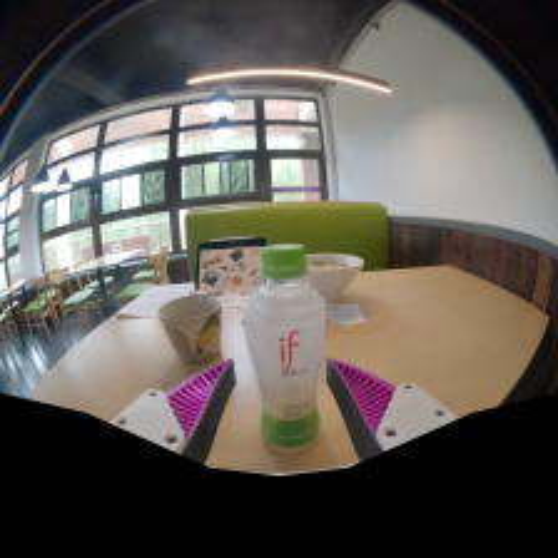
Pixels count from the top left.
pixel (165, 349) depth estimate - 0.346 m.
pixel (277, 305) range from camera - 0.137 m.
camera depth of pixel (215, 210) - 1.224 m.
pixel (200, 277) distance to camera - 0.693 m.
